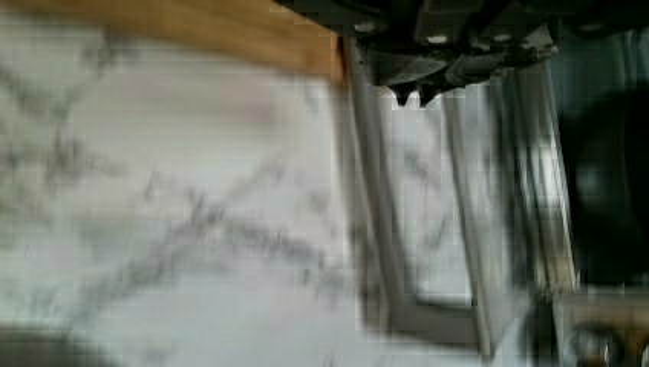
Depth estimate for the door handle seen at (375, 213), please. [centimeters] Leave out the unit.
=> 28.6
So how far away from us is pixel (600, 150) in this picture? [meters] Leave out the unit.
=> 0.384
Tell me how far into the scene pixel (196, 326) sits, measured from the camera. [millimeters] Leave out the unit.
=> 248
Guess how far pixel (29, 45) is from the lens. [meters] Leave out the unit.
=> 0.215
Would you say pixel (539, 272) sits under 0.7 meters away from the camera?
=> Yes
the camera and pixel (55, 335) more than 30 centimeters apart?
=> No
